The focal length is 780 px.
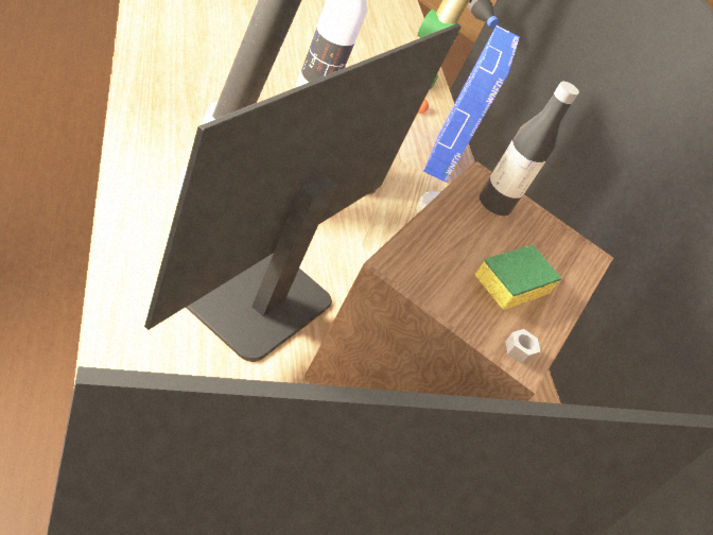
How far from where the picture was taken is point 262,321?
126.4cm

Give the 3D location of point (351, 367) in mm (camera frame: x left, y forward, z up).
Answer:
(7, 1156, -149)

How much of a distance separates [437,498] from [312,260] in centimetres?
51.6

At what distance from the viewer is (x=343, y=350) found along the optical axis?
1148 mm

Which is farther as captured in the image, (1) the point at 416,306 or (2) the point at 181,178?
(2) the point at 181,178

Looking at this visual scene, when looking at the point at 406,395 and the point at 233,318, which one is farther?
the point at 233,318

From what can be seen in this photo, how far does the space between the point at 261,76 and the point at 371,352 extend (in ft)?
1.533

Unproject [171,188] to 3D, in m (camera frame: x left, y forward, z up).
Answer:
(0.330, 1.410, 0.141)

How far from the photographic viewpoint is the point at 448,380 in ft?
3.494

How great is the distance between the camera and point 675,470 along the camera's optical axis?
1112 millimetres

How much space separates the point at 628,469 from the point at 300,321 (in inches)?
21.92

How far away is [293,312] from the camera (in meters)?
1.299

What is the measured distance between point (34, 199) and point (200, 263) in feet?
4.952

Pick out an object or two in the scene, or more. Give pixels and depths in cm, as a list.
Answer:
- box (472, 103): 158.5 cm
- bottle (483, 12): 213.5 cm
- nut (526, 347): 104.4 cm

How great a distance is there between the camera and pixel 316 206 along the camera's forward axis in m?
1.123

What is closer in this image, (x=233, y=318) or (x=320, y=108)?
(x=320, y=108)

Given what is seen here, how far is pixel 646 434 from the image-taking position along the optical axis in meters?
1.010

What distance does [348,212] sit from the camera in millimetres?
1537
